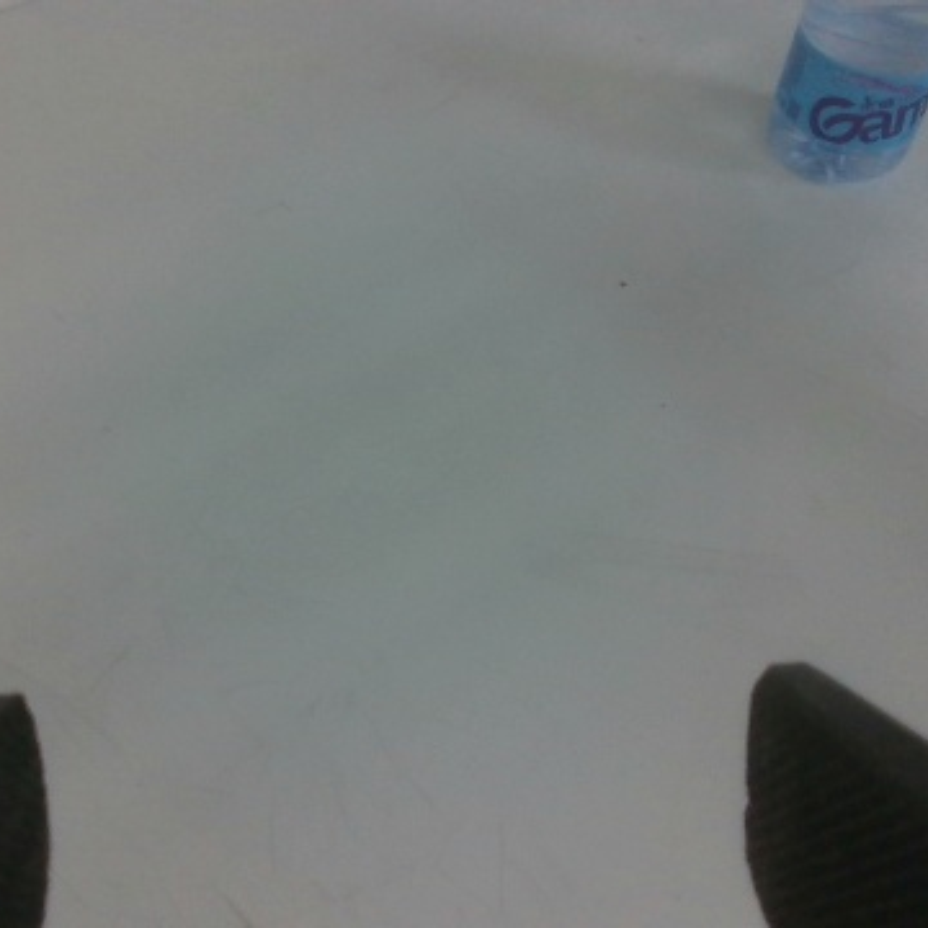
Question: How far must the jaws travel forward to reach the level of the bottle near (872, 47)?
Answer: 15.6 inches.

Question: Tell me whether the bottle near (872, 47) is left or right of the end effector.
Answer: Right.

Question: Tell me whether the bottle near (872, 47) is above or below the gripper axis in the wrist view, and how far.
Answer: 2.4 inches up.

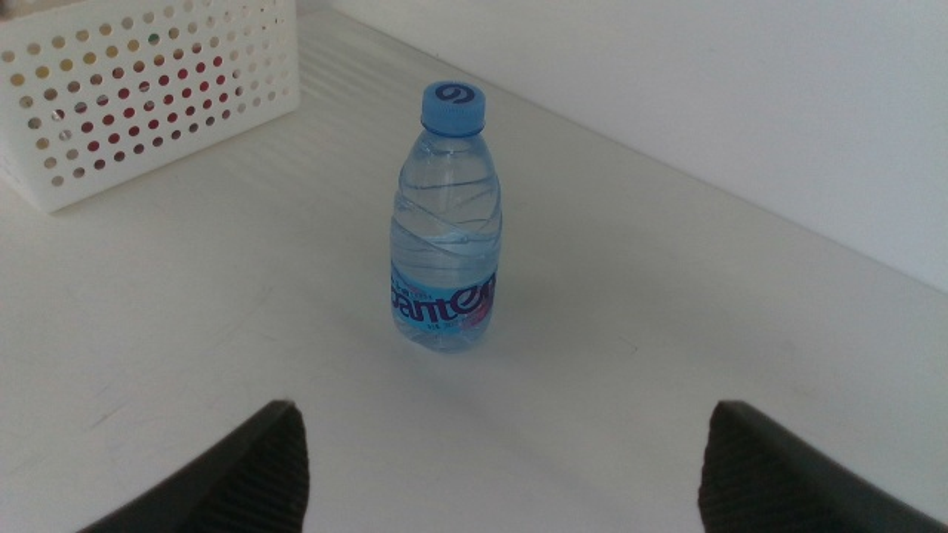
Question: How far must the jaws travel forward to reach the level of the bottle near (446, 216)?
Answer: 9.1 inches.

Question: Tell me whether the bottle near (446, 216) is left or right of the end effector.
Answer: Left.

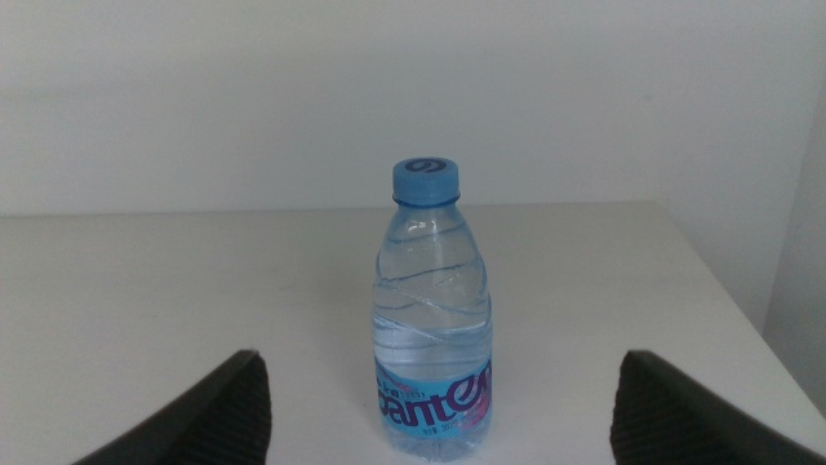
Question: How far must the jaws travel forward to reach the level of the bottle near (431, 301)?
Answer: 5.6 inches.

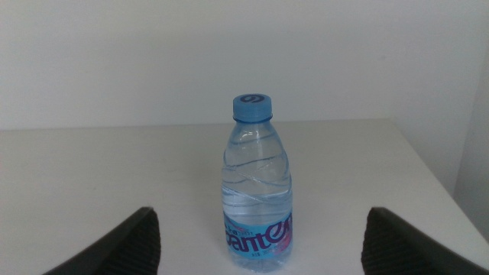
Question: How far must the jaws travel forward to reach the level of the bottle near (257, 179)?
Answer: 5.7 inches.

